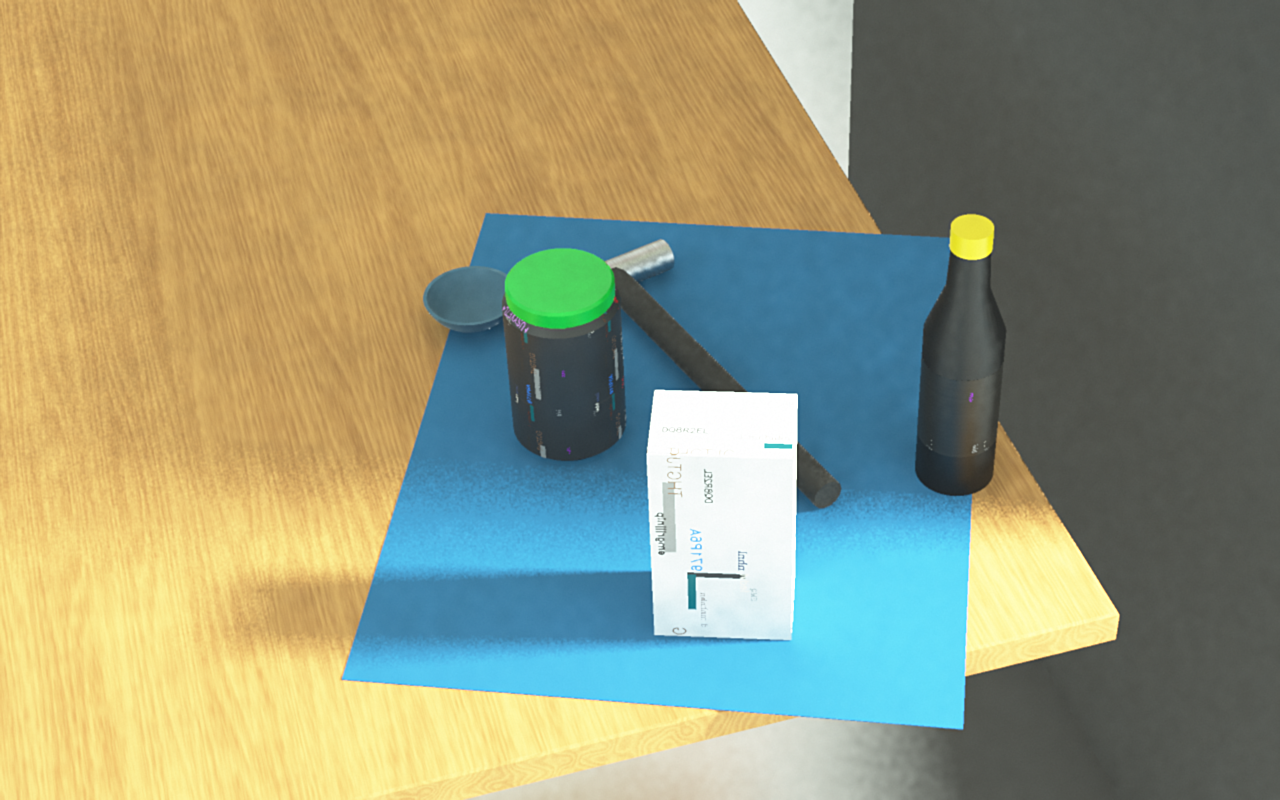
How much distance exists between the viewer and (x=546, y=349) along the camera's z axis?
1706 mm

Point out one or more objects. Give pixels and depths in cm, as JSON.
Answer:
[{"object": "bottle", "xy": [961, 369], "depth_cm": 166.0}, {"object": "box", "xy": [722, 513], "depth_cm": 155.9}]

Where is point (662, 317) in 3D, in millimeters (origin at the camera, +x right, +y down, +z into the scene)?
(18, -67, 1875)

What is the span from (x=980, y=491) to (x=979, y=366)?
0.13m

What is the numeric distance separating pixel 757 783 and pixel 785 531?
3.555 feet

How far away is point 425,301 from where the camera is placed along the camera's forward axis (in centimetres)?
190.4

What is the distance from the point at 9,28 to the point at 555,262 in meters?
0.84

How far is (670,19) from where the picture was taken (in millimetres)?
2267

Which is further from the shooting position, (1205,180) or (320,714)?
(1205,180)

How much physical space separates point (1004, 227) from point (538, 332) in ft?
3.19

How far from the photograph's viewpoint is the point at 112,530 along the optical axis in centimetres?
174.6

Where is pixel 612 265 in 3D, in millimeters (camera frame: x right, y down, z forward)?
(-23, -113, 1928)

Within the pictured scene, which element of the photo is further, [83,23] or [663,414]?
[83,23]

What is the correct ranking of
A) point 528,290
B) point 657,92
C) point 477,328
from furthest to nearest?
point 657,92, point 477,328, point 528,290

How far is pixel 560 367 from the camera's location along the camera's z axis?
5.630 ft

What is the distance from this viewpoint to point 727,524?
5.136 feet

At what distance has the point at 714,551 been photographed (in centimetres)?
158.3

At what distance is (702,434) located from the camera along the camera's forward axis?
1.54 m
